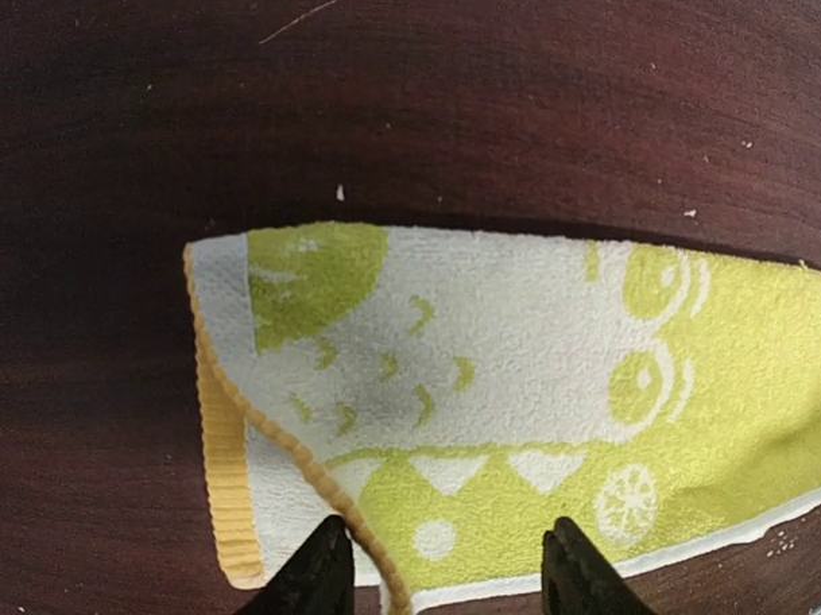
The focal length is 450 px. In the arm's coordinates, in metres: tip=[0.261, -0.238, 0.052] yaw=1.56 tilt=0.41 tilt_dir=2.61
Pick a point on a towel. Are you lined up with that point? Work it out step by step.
Towel: pixel (468, 389)
Spot straight below the gripper: (422, 473)
Error right in the picture ≈ 0.013 m
Error up in the picture ≈ 0.026 m
Picture right, in the arm's axes = (cos(yaw), sin(yaw)) = (cos(1.56), sin(1.56)) = (0.011, 1.000)
Picture up, in the arm's axes = (-sin(yaw), cos(yaw)) = (-1.000, 0.011)
Move = error right · picture right + error up · picture up = 0.013 · (0.011, 1.000) + 0.026 · (-1.000, 0.011) = (-0.026, 0.013) m
New position = tip + move = (0.261, -0.238) + (-0.026, 0.013) = (0.235, -0.225) m
Distance to move = √((-0.026)² + 0.013²) = 0.029 m
Lined up (within 0.02 m)? 0.029 ≥ 0.02, so no
